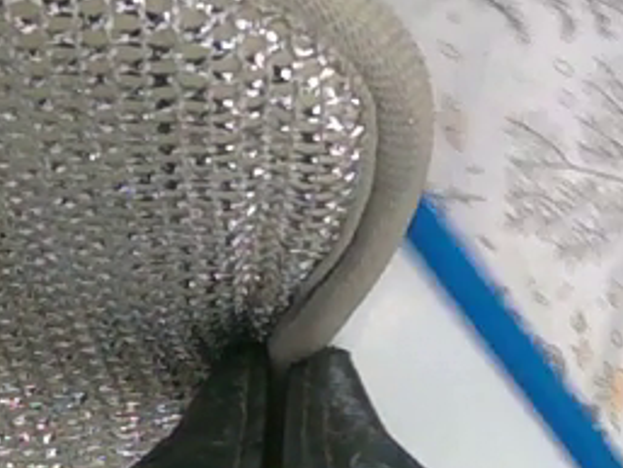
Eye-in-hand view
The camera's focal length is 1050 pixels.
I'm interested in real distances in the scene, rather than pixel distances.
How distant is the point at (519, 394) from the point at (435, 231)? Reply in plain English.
I'd say 7.7 cm.
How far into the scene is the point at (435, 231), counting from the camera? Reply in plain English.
Close to 35.7 cm.
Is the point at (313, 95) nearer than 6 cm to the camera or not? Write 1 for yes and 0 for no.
0
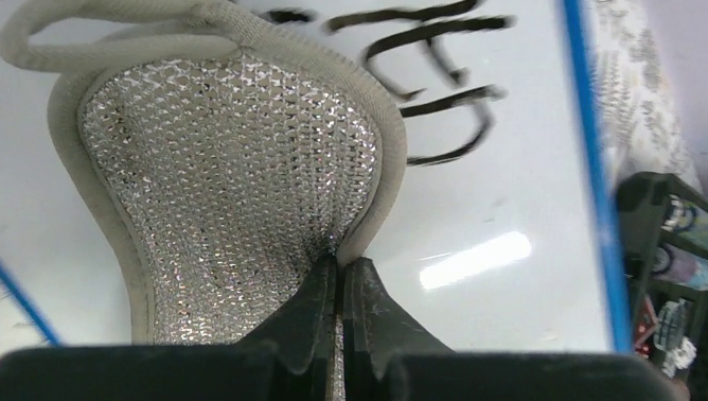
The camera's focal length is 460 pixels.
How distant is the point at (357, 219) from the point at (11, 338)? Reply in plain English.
I'd say 16.8 cm.
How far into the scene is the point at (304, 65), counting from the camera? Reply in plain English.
Close to 11.5 cm.
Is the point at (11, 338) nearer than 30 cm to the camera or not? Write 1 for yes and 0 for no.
1
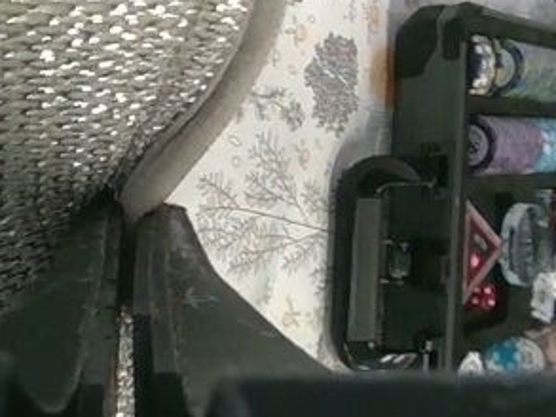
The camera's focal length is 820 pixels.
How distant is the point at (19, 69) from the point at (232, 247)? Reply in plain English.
I'd say 33.5 cm.
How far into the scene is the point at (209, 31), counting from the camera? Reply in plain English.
Close to 12.2 cm.
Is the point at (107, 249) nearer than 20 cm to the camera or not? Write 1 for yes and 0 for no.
1
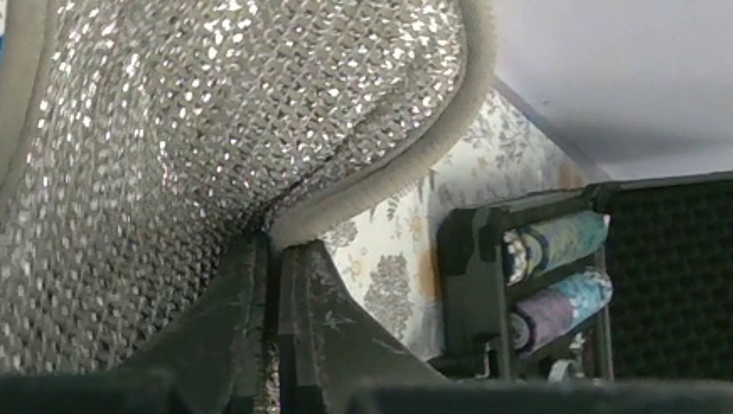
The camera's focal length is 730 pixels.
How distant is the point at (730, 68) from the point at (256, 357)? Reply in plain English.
I'd say 63.3 cm.
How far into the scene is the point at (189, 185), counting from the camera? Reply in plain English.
Close to 12.4 cm.
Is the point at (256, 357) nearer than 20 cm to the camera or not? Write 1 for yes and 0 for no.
1
